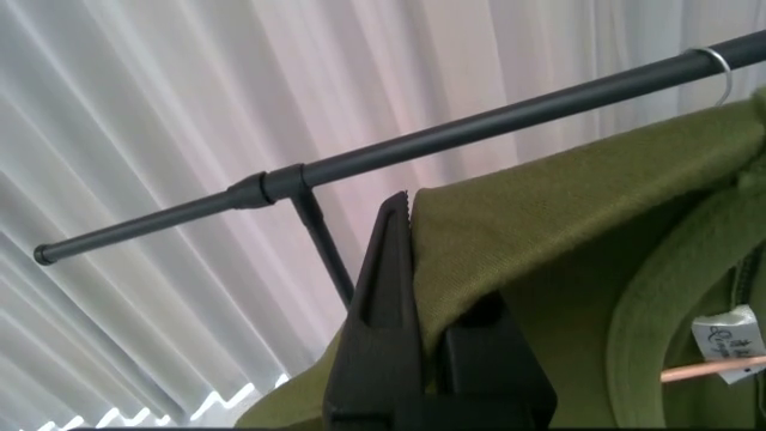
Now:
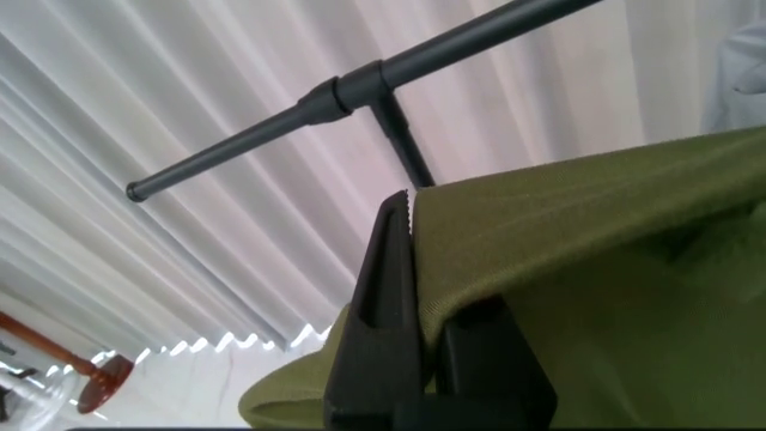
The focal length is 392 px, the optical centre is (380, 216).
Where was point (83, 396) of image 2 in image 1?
out of view
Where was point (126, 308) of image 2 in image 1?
out of view
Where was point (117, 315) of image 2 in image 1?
out of view
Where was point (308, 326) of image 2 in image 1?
[213, 393]
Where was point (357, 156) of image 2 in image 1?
[279, 223]
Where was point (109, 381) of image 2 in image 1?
out of view
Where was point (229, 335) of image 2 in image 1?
[113, 411]
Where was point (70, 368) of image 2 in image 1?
out of view
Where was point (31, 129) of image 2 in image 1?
out of view
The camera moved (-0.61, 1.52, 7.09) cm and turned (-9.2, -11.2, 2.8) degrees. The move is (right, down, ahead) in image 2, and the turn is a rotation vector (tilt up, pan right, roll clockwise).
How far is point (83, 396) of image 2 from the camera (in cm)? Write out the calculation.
In image 1: out of view, so can't triangulate
Depth by eye ≈ 228.1 cm
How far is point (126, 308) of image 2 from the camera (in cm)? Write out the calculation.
In image 1: out of view, so can't triangulate
Depth by eye ≈ 200.3 cm
